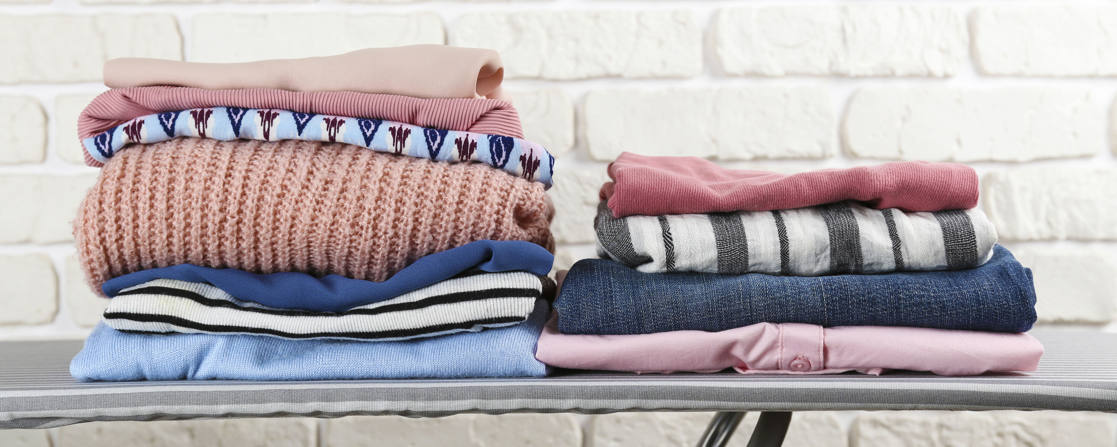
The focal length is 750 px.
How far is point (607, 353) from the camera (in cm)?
49.1
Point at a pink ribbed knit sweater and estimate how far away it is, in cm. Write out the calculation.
Position in the image: (295, 208)
Endpoints: (77, 215), (550, 208)
Size in the image = √((550 − 77)² + (215 − 208)²) = 473 px
Physical size ≈ 31.8 cm
Distance = focal length × physical size / size in the image = 750 × 31.8 / 473 = 50.4 cm
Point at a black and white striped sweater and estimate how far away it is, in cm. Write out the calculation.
Position in the image: (355, 322)
Endpoints: (104, 315), (553, 292)
Size in the image = √((553 − 104)² + (315 − 292)²) = 450 px
Physical size ≈ 29.1 cm
Distance = focal length × physical size / size in the image = 750 × 29.1 / 450 = 48.5 cm
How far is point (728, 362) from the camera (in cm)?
50.3
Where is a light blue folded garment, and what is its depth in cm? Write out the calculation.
Position in the image: (312, 357)
Endpoints: (71, 363), (533, 353)
Size in the image = √((533 − 71)² + (363 − 353)²) = 462 px
Physical size ≈ 29.8 cm
Distance = focal length × physical size / size in the image = 750 × 29.8 / 462 = 48.4 cm
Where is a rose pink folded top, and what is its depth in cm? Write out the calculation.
Position in the image: (790, 349)
Endpoints: (535, 353), (1040, 349)
Size in the image = √((1040 − 535)² + (353 − 349)²) = 505 px
Physical size ≈ 32.8 cm
Distance = focal length × physical size / size in the image = 750 × 32.8 / 505 = 48.7 cm
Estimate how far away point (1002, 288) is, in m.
0.495
